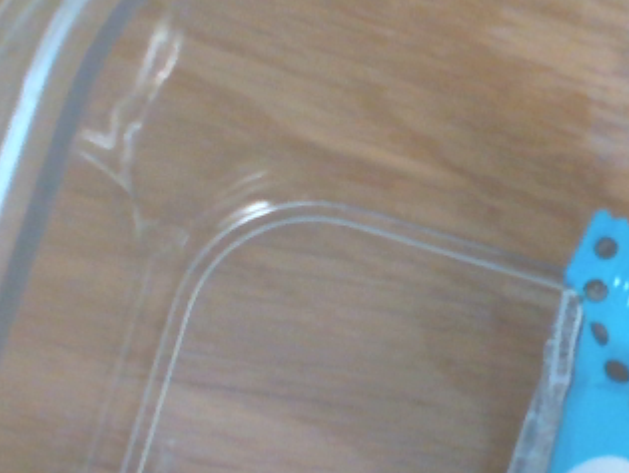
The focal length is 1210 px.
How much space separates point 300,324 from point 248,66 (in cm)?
4.3

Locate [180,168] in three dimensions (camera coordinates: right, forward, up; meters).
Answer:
(-0.021, 0.189, 0.011)

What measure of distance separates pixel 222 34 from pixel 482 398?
71 mm

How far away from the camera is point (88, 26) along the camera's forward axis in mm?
193

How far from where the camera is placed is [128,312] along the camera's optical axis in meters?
0.18

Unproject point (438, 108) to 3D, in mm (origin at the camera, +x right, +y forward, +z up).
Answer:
(20, 199, 21)

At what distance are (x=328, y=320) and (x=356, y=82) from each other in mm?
40

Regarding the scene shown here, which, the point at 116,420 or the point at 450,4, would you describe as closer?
the point at 116,420

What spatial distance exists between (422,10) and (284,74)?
26 millimetres

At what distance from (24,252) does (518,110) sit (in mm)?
83

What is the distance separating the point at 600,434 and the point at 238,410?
0.05m

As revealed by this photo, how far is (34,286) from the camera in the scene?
0.18 meters

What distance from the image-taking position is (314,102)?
19.6 cm

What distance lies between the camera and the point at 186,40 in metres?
0.20

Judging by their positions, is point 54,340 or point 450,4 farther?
point 450,4

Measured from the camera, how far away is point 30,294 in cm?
18.1

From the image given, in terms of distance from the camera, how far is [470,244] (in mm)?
194

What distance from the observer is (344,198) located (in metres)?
0.19

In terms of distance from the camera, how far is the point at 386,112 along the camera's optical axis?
0.20 metres

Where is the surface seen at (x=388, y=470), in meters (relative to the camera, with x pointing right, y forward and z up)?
(0.011, 0.183, -0.036)
